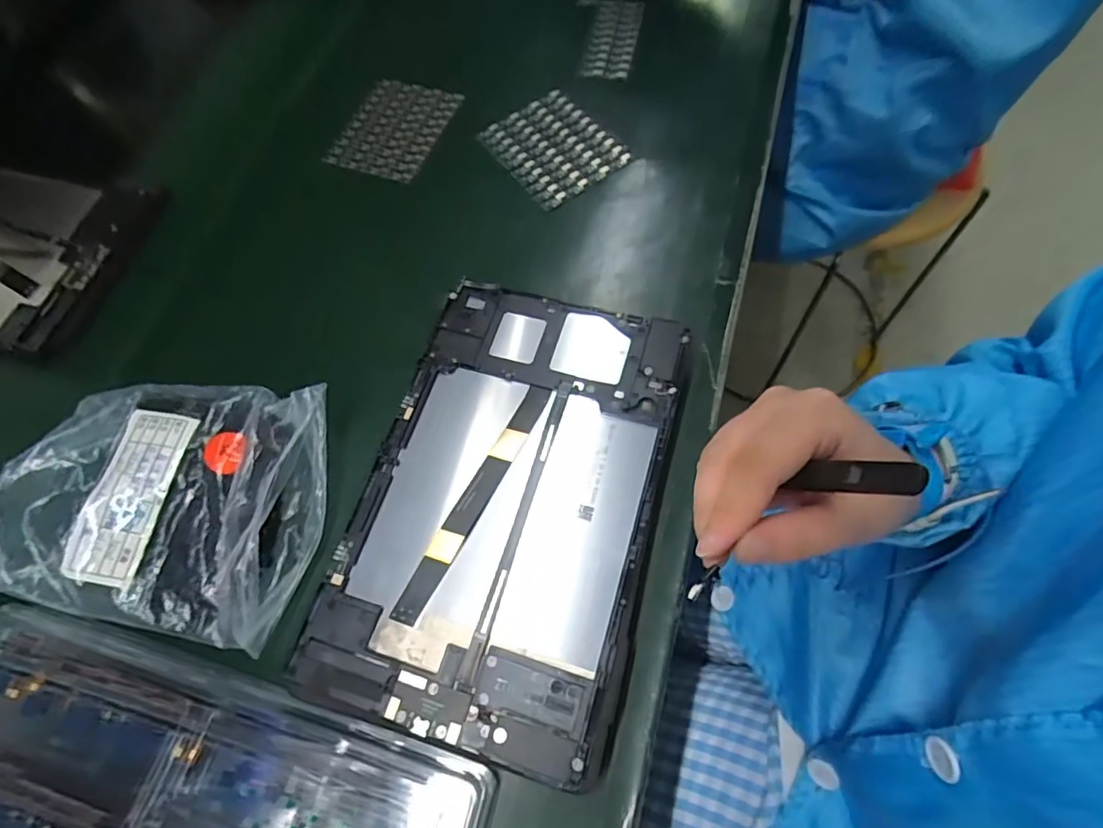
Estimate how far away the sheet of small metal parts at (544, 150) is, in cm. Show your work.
Opposite edges: (477, 136), (631, 159)
Actual span ≈ 11.9 cm
Apparent span = √((631 − 477)² + (159 − 136)²) = 156 px
Focal length ≈ 550 px
Distance from the camera = focal length × actual span / apparent span = 550 × 11.9 / 156 = 42.0 cm
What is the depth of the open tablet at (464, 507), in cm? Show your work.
Opposite edges: (595, 308), (438, 743)
Actual span ≈ 24.4 cm
Apparent span = √((595 − 438)² + (743 − 308)²) = 462 px
Distance from the camera = focal length × actual span / apparent span = 550 × 24.4 / 462 = 29.0 cm
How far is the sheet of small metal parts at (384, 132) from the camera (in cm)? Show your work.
Opposite edges: (323, 160), (463, 96)
Actual span ≈ 12.3 cm
Apparent span = √((463 − 323)² + (160 − 96)²) = 154 px
Distance from the camera = focal length × actual span / apparent span = 550 × 12.3 / 154 = 43.9 cm
